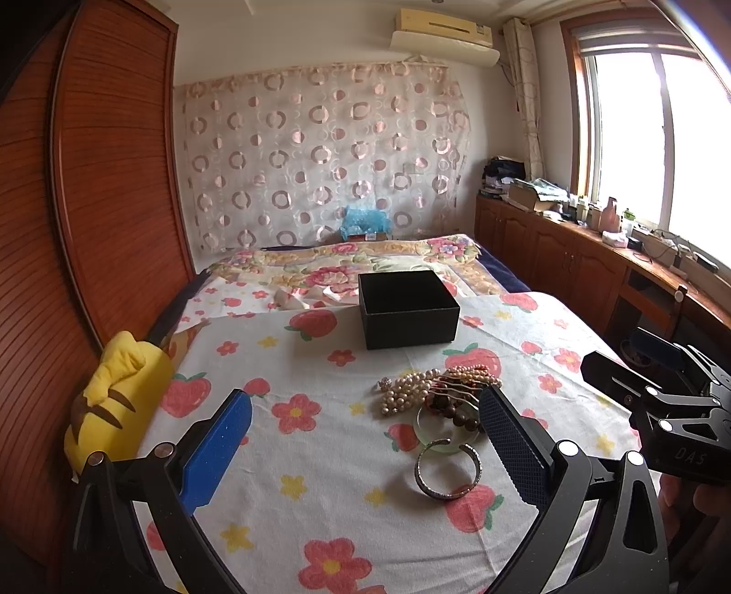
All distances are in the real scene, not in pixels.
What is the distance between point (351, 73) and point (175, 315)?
1.980 metres

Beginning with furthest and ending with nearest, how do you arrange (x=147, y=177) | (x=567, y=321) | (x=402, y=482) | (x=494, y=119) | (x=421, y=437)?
1. (x=494, y=119)
2. (x=147, y=177)
3. (x=567, y=321)
4. (x=421, y=437)
5. (x=402, y=482)

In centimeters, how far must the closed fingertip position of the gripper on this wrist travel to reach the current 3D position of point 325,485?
14.9

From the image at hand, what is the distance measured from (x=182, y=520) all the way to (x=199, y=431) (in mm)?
39

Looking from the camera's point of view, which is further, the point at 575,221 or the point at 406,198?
the point at 406,198

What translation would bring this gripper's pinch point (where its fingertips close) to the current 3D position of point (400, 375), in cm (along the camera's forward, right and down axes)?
(20.3, 4.4, 4.4)

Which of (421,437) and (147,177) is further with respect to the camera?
(147,177)

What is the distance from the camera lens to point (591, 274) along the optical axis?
111.1cm

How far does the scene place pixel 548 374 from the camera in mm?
312

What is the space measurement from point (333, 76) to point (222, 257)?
169.1 cm

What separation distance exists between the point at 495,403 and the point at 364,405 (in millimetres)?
219

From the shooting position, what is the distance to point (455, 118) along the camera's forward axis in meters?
1.769

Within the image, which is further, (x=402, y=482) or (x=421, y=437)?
(x=421, y=437)

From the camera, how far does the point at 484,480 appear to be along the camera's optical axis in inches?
8.07

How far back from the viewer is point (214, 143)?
63.87 inches

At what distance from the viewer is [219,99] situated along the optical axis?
1.444 metres

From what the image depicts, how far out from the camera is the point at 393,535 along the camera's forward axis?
0.169 meters

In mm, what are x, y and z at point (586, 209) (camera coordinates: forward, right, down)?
(1333, 1456, -663)

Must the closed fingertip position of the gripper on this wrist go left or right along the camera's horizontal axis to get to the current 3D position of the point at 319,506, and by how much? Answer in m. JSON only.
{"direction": "left", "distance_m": 0.038}

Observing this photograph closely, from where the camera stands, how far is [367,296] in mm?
463

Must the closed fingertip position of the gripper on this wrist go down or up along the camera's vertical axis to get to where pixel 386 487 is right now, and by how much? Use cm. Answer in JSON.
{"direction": "down", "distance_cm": 11.9}

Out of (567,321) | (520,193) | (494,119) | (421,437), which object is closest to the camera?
(421,437)

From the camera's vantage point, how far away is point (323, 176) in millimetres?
1926

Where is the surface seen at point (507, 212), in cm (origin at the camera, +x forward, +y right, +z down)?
(178.9, 104.6, -72.0)

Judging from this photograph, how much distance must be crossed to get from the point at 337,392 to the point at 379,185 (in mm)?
2039

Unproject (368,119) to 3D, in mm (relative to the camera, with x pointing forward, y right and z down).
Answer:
(1741, 23, -1416)

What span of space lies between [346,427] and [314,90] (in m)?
2.186
